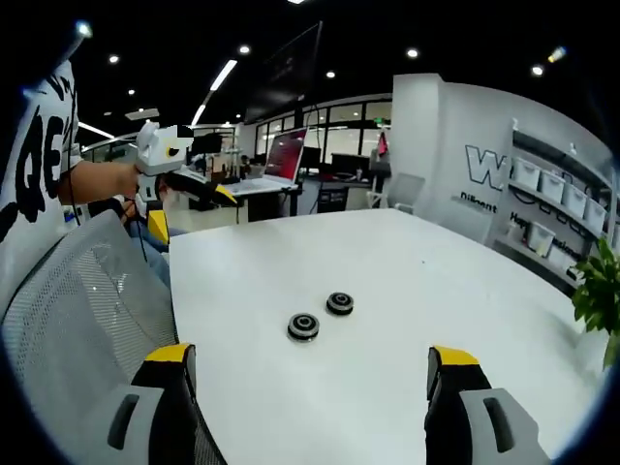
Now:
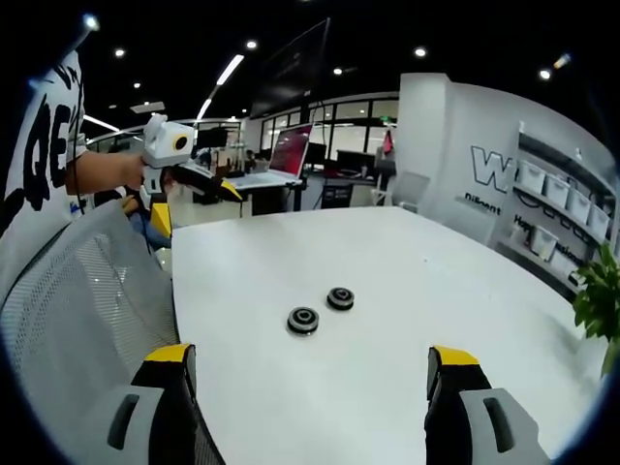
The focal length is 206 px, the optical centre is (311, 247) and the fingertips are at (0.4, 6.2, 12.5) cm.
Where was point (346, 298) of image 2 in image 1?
[345, 303]
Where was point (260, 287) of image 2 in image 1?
[258, 293]
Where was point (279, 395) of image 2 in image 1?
[281, 400]
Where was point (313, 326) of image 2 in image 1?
[313, 332]
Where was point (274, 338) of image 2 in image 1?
[274, 344]
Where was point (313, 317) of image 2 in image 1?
[313, 323]
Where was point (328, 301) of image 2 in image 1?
[328, 306]
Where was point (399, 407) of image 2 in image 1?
[400, 407]
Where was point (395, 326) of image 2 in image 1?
[394, 329]
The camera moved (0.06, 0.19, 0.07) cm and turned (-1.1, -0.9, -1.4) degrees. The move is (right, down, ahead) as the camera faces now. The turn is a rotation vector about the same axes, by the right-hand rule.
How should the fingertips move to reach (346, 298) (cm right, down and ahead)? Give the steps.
Same point in image 1: (345, 303)
Lens distortion: small
Without the rotation = (345, 303) rotated by (1.1, 0.9, 1.4) degrees = (347, 300)
Parallax in y = 300 − 298 = 2 px, too small to triangulate
Depth ≈ 31.6 cm
Right of the camera ≈ 5.5 cm
Down from the camera ≈ 8.2 cm
From the fingertips = (right, down, depth) − fingertips = (5.5, 8.2, 31.6) − (0.4, 6.2, 12.5) = (5.1, 2.0, 19.1) cm
Would closing now pinch that exact spot? no
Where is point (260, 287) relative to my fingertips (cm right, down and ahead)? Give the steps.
Same point in image 1: (258, 293)
Lens distortion: small
Without the rotation = (258, 293) rotated by (1.1, 0.9, 1.4) degrees = (261, 287)
Parallax in x = 261 − 260 = 1 px, too small to triangulate
Depth ≈ 34.4 cm
Right of the camera ≈ -9.0 cm
Down from the camera ≈ 6.9 cm
From the fingertips = (right, down, depth) − fingertips = (-9.0, 6.9, 34.4) − (0.4, 6.2, 12.5) = (-9.4, 0.7, 21.9) cm
Would closing now pinch that exact spot? no
